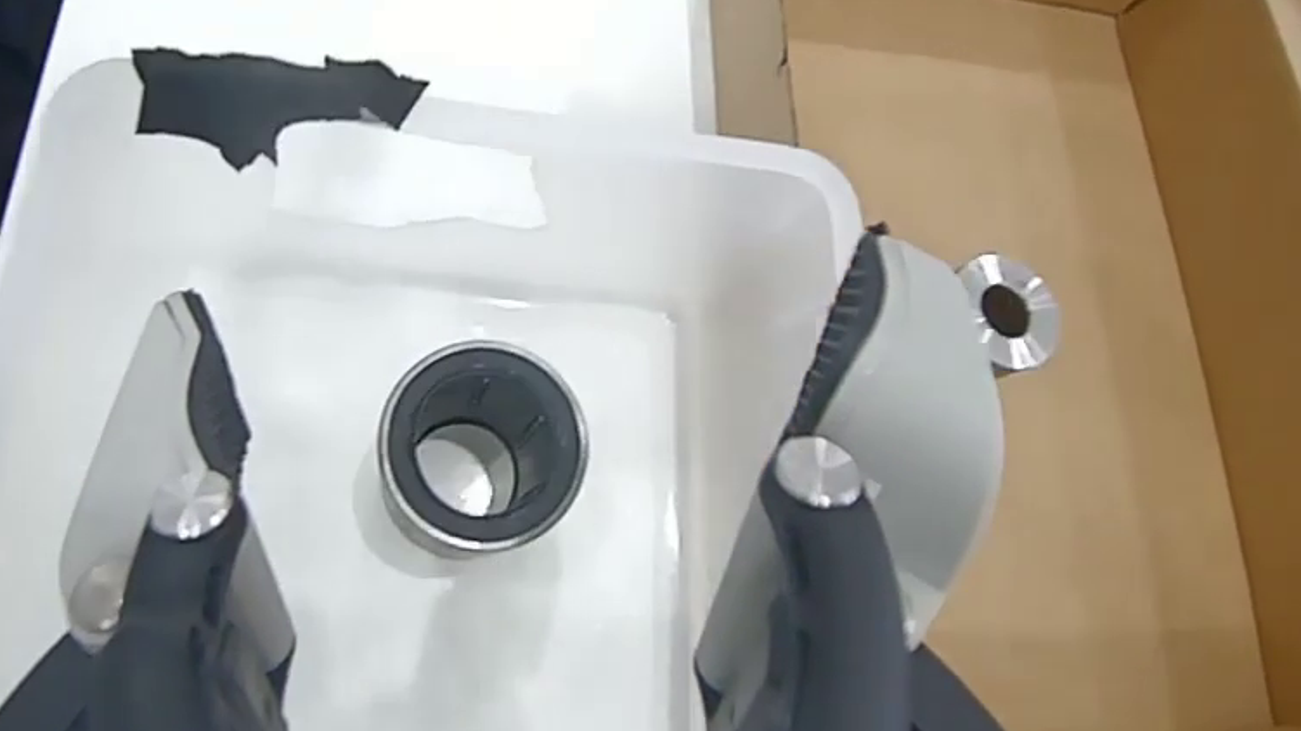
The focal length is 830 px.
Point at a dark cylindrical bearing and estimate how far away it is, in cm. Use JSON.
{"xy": [470, 413], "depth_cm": 22.6}
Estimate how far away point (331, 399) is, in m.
0.268
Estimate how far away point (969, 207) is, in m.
0.327
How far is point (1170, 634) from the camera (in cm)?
27.8
